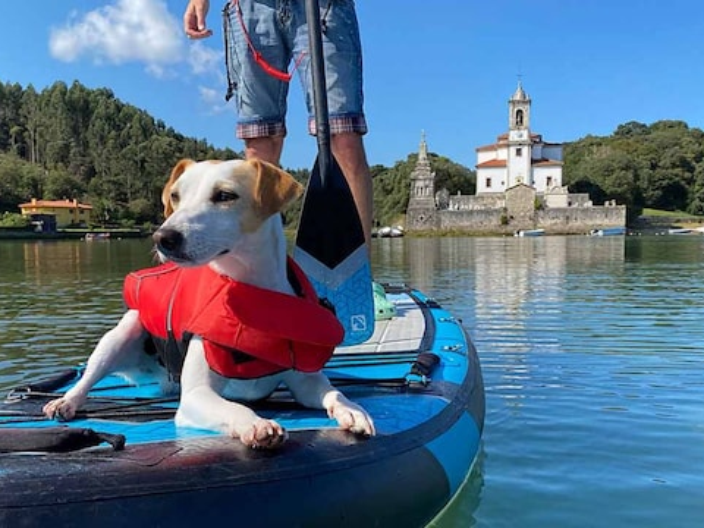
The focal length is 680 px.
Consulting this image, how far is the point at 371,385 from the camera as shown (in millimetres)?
3506

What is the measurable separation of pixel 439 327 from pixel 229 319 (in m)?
3.15

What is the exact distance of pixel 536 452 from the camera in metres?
4.49

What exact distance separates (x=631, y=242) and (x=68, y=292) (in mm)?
45203

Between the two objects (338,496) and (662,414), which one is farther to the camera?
(662,414)

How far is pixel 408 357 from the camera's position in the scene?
4.24m

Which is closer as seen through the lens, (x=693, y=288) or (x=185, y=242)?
(x=185, y=242)

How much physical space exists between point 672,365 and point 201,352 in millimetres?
5962

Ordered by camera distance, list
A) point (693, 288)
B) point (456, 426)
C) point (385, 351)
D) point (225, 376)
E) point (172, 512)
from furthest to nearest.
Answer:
point (693, 288)
point (385, 351)
point (456, 426)
point (225, 376)
point (172, 512)

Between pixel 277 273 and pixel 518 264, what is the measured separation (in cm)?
2363

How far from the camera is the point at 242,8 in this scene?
472 centimetres

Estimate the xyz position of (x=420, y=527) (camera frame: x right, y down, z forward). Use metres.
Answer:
(0.29, 1.12, 2.88)

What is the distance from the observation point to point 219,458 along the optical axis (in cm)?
228

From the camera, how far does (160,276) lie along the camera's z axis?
10.4 feet

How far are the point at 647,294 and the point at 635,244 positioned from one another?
36.8m

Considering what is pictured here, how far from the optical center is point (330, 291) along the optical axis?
13.4 ft

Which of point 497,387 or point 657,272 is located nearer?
point 497,387

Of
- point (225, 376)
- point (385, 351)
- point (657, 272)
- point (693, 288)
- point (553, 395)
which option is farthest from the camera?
point (657, 272)

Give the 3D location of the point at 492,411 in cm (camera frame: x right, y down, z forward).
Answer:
(112, 118, 542)

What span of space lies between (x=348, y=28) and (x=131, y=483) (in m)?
3.50

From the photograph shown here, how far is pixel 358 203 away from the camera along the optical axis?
474cm

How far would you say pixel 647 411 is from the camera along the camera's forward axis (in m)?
5.32

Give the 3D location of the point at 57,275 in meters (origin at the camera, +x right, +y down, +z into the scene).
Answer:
(-9.23, 0.35, 21.72)
